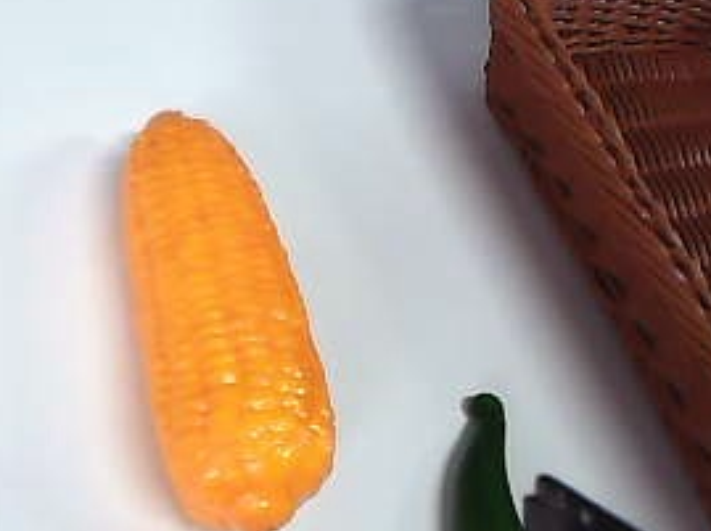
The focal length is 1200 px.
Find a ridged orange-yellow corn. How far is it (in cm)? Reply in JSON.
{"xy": [244, 421], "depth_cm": 30.4}
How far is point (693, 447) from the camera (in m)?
0.382
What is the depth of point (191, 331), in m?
0.319
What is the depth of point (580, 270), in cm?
44.4
